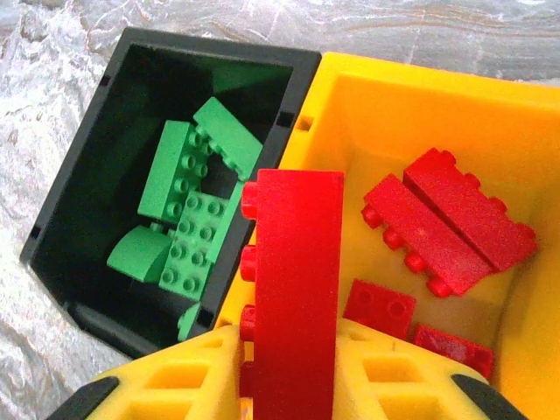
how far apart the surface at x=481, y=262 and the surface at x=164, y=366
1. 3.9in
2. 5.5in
2
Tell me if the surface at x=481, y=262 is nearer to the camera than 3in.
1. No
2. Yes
1
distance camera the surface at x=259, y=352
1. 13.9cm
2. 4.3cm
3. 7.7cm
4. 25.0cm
3
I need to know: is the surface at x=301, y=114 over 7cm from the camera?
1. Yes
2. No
1
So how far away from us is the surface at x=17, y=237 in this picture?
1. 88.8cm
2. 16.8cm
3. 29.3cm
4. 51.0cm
3
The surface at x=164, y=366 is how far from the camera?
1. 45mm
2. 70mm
2
